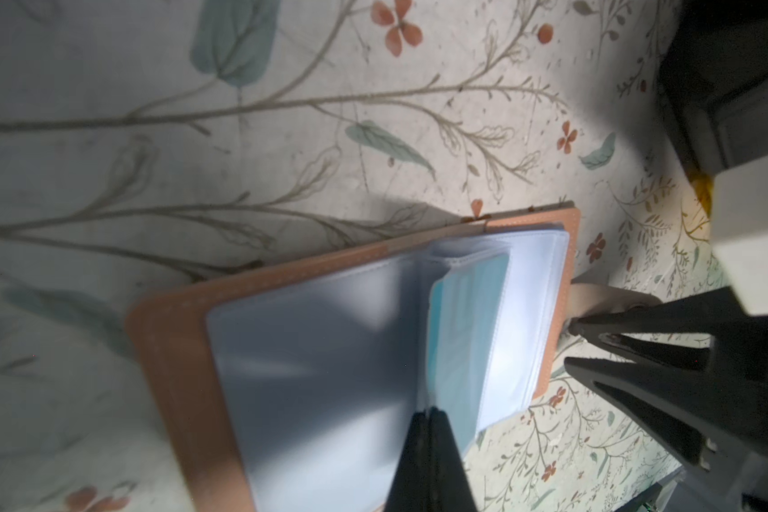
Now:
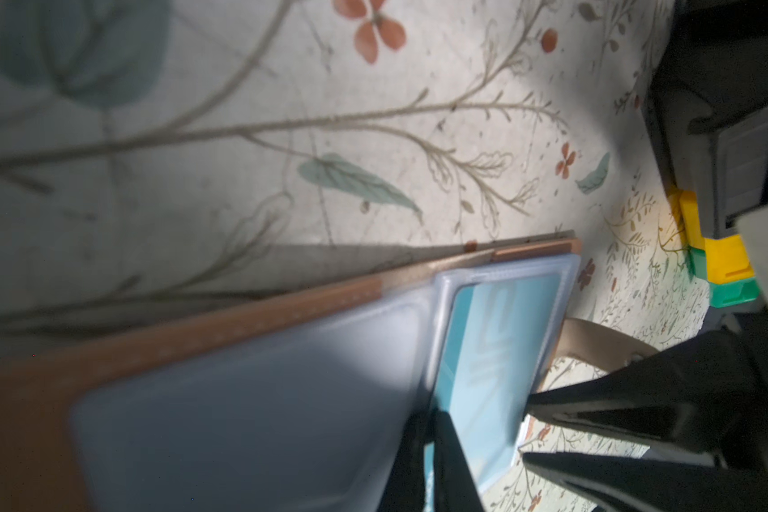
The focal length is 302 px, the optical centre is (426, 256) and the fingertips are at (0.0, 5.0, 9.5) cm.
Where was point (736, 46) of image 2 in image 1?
[739, 29]
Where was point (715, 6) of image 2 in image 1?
out of view
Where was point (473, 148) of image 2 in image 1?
[477, 122]
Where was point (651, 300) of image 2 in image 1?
[679, 289]
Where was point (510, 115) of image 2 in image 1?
[510, 96]
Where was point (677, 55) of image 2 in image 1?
[684, 39]
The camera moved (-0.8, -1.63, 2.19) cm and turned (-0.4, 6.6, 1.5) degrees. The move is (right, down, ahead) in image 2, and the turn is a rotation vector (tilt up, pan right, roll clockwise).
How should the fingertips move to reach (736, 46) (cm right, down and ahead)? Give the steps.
Same point in image 1: (739, 29)
Lens distortion: small
With the camera's turn undone = (739, 29) rotated by (0.4, -6.6, -1.5) degrees = (670, 42)
Shift in x = 670 - 736 = -66 px
Pixels from centre = 670 - 426 = 244 px
Depth = (focal length * move right - pixels from centre * move ahead) / shift = (302 * (-0.8) - 244 * 2.19) / (-66) = (-241.6 - 534.36) / (-66) = -775.96 / (-66) = 11.8 cm
Right of the camera ~ 12.2 cm
Down from the camera ~ -7.7 cm
Offset = (right, down, depth) - fingertips = (12.2, -7.7, 11.8) - (0.0, 5.0, 9.5) = (12.2, -12.7, 2.3) cm
Is that point where the fingertips would close? no
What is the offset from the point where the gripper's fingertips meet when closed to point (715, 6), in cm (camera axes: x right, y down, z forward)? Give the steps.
Same point in image 1: out of view, so can't triangulate
Depth ~ 11.9 cm
Right of the camera ~ 11.4 cm
Down from the camera ~ -9.3 cm
Offset = (right, down, depth) - fingertips = (11.4, -9.3, 11.9) - (0.0, 5.0, 9.5) = (11.4, -14.3, 2.4) cm
Is that point where the fingertips would close? no
